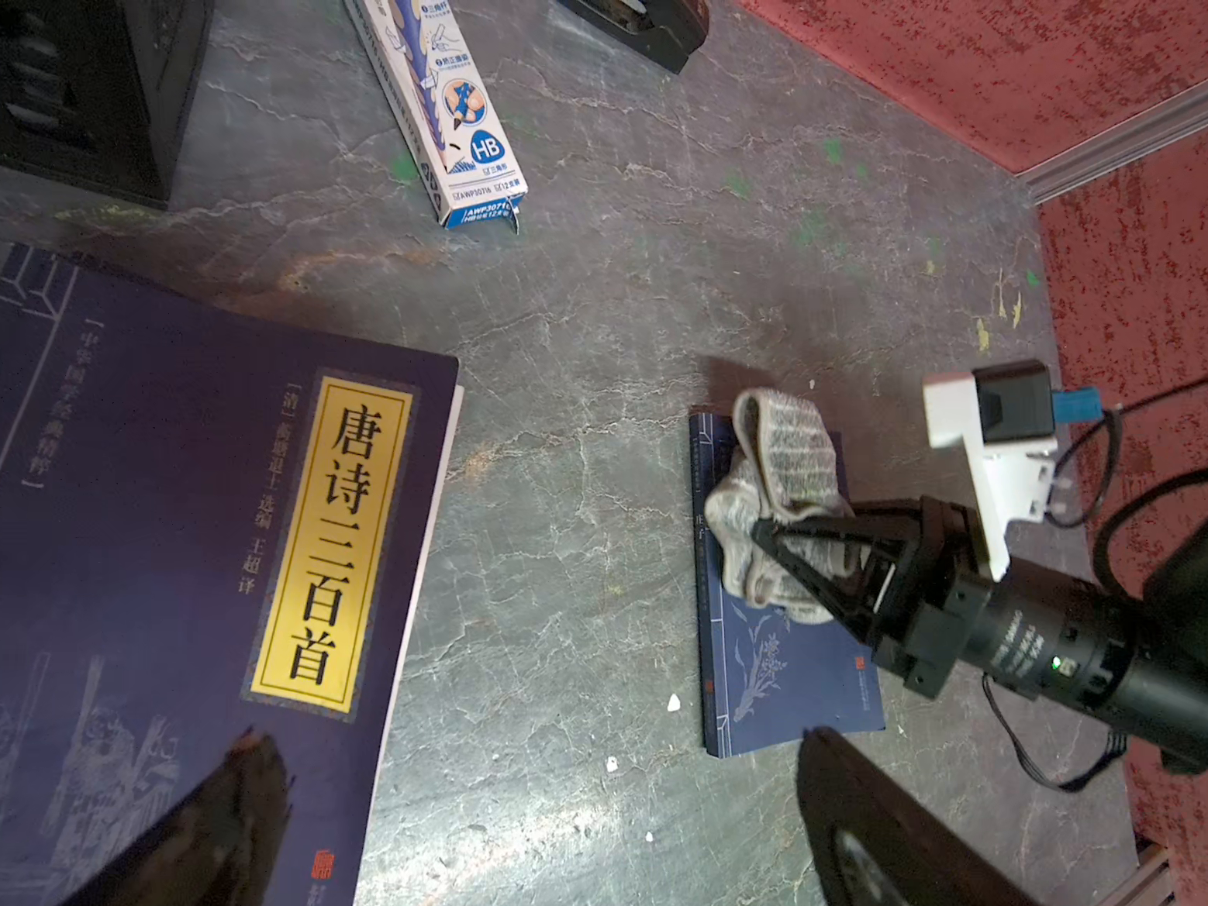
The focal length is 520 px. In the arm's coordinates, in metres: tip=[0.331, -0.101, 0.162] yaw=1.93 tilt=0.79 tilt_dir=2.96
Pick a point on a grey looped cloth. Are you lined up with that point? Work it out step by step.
Grey looped cloth: pixel (778, 482)
Spot straight below the gripper: (380, 647)
Offset right in the image ≈ 0.208 m
Offset up in the image ≈ 0.076 m
Image right, in the arm's axes = (cos(yaw), sin(yaw)) = (cos(1.93), sin(1.93)) = (-0.352, 0.936)
Image up, in the arm's axes = (-sin(yaw), cos(yaw)) = (-0.936, -0.352)
Move = offset right * image right + offset up * image up = 0.208 * (-0.352, 0.936) + 0.076 * (-0.936, -0.352) = (-0.144, 0.168) m
Target = tip + move = (0.331, -0.101) + (-0.144, 0.168) = (0.187, 0.067) m
Length of the move = sqrt((-0.144)^2 + 0.168^2) = 0.221 m
Lined up (within 0.02 m)? 0.221 >= 0.02, so no
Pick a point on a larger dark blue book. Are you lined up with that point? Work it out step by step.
Larger dark blue book: pixel (142, 573)
Spot straight below the gripper: (380, 647)
Offset right in the image ≈ -0.079 m
Offset up in the image ≈ 0.030 m
Image right, in the arm's axes = (cos(yaw), sin(yaw)) = (cos(1.93), sin(1.93)) = (-0.352, 0.936)
Image up, in the arm's axes = (-sin(yaw), cos(yaw)) = (-0.936, -0.352)
Move = offset right * image right + offset up * image up = -0.079 * (-0.352, 0.936) + 0.030 * (-0.936, -0.352) = (0.000, -0.085) m
Target = tip + move = (0.331, -0.101) + (0.000, -0.085) = (0.331, -0.186) m
Length of the move = sqrt(0.000^2 + (-0.085)^2) = 0.085 m
Lined up (within 0.02 m)? 0.085 >= 0.02, so no
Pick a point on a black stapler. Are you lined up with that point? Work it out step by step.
Black stapler: pixel (654, 33)
Spot straight below the gripper: (380, 647)
Offset right in the image ≈ 0.149 m
Offset up in the image ≈ 0.350 m
Image right, in the arm's axes = (cos(yaw), sin(yaw)) = (cos(1.93), sin(1.93)) = (-0.352, 0.936)
Image up, in the arm's axes = (-sin(yaw), cos(yaw)) = (-0.936, -0.352)
Move = offset right * image right + offset up * image up = 0.149 * (-0.352, 0.936) + 0.350 * (-0.936, -0.352) = (-0.380, 0.016) m
Target = tip + move = (0.331, -0.101) + (-0.380, 0.016) = (-0.049, -0.085) m
Length of the move = sqrt((-0.380)^2 + 0.016^2) = 0.380 m
Lined up (within 0.02 m)? 0.380 >= 0.02, so no
